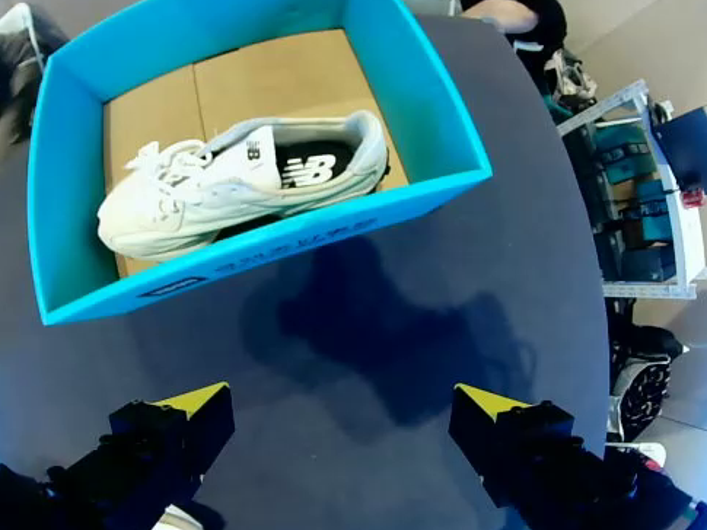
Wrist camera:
I want the depth gap: how far behind the white sneaker at (x=242, y=182) is the surface at (x=375, y=172) (centimetres)? Number only.
=> 3.6
Does the surface at (x=475, y=235) fall at a range of less than 50 cm from the camera?
=> Yes.
In terms of distance to the camera, which is greater: the surface at (x=271, y=163) or the surface at (x=373, y=443)?
=> surface at (x=373, y=443)
At what distance from the camera does the surface at (x=267, y=523) appear (centimetres)? Number only.
=> 28.9
Which one's nearer, the surface at (x=553, y=204) or the surface at (x=283, y=460)?
=> surface at (x=283, y=460)
